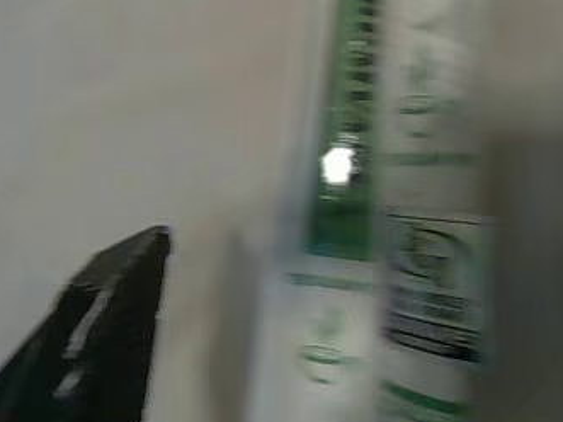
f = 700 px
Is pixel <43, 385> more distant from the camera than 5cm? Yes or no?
yes
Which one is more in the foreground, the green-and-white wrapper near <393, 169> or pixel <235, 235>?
the green-and-white wrapper near <393, 169>
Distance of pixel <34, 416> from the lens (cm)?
roughly 7.5cm
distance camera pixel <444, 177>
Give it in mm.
roughly 110mm
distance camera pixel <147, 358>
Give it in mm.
roughly 103mm
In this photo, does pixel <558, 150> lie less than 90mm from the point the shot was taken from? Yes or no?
no
